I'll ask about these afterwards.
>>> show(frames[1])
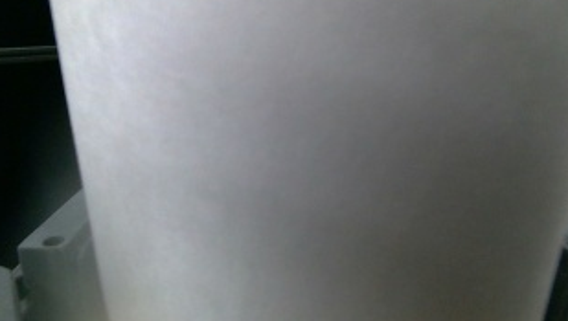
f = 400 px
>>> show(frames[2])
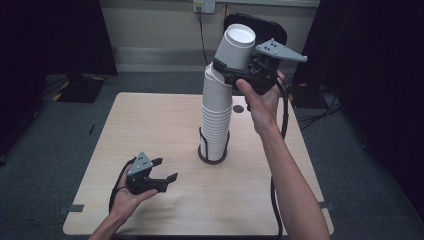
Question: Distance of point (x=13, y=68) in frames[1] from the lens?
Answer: The depth is 103.7cm.

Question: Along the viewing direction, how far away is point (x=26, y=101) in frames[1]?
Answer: The camera is 107.8cm from point (x=26, y=101) in frames[1].

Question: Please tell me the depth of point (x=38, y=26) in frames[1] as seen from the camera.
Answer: Its depth is about 107.0cm.

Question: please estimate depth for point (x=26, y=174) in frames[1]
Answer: Point (x=26, y=174) in frames[1] sits about 110.7cm away.

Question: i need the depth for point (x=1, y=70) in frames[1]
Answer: Roughly 101.2cm.

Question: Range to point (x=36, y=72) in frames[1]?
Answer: 108.5cm from the camera.

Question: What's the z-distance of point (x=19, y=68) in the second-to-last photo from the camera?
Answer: Looks like 104.9cm.

